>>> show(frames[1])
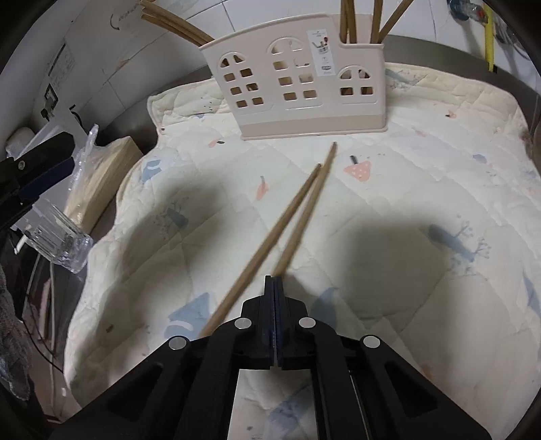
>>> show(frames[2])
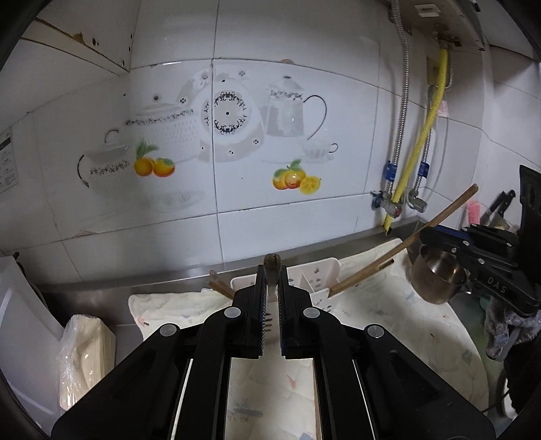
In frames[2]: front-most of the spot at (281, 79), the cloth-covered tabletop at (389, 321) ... spot at (281, 79)
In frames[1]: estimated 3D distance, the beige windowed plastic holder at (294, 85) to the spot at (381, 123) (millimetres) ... 107
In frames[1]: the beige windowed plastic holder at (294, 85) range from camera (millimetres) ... 177
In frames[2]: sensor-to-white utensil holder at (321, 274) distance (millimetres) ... 383
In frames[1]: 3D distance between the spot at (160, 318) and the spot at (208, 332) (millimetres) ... 50
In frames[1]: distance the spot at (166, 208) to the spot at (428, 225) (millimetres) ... 261
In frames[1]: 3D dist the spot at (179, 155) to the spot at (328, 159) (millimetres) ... 228
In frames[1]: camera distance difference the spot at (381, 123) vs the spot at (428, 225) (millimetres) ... 70
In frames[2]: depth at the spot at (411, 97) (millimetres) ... 373
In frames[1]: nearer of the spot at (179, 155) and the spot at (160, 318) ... spot at (160, 318)
